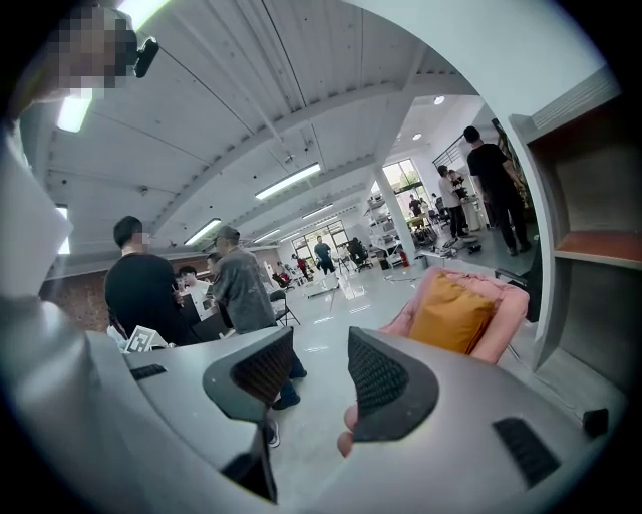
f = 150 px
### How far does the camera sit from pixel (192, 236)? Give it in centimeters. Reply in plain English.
The range from the camera to pixel (192, 236) is 273.6 centimeters.

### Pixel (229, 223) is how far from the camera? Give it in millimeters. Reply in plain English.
The camera is separated from pixel (229, 223) by 3891 millimeters.

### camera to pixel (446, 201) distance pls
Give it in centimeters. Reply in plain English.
From where the picture was taken, pixel (446, 201) is about 276.7 centimeters away.

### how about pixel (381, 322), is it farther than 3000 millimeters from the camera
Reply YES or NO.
NO

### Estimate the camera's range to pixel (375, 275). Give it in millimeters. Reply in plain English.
In camera coordinates, pixel (375, 275) has a depth of 4006 millimeters.

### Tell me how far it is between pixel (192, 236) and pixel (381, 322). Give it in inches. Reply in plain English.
The segment joining pixel (192, 236) and pixel (381, 322) has a length of 156.7 inches.

